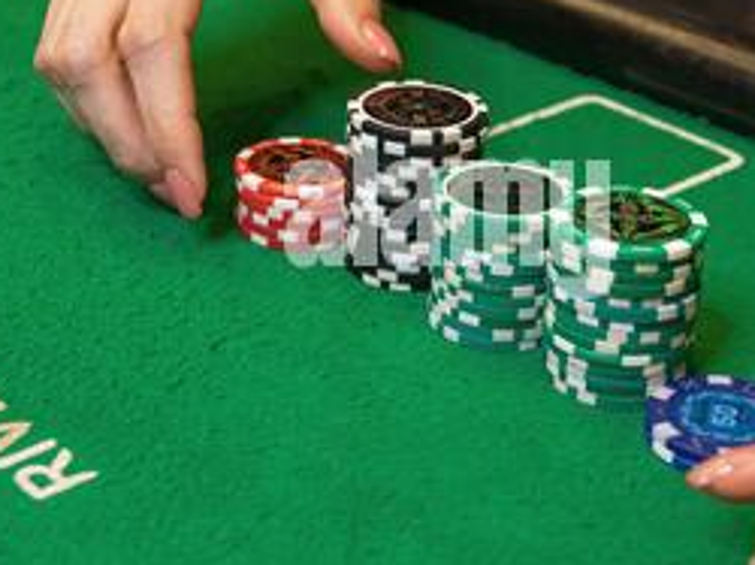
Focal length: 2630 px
Determine whether the single poker chip at (632,225) is located at a distance greater than 1100 millimetres from the camera. Yes or no?
no
Hey, which is nearer the camera, the stack of poker chips at (623,294) or the spot at pixel (584,64)?
the stack of poker chips at (623,294)
If I'm looking through this camera, how far away is the blue poker chip at (711,418)? No need to be exact. Write numbers in words.
six hundred eighty-eight millimetres
